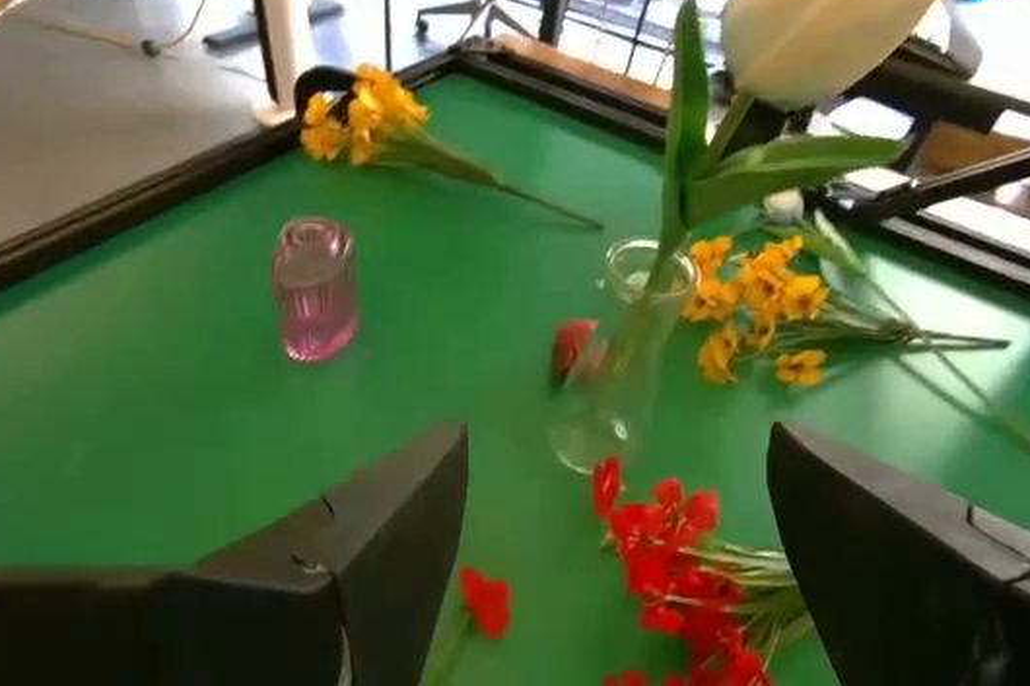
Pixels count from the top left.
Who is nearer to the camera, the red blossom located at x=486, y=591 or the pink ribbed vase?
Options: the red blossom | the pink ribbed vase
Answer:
the red blossom
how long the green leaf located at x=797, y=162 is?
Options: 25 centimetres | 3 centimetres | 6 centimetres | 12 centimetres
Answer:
6 centimetres
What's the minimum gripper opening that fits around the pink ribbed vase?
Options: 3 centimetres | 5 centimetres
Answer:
5 centimetres
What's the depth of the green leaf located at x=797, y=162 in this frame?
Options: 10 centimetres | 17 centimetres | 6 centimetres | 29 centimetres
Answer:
17 centimetres
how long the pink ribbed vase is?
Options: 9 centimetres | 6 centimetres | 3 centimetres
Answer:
9 centimetres
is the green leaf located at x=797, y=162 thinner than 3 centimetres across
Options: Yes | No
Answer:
Yes
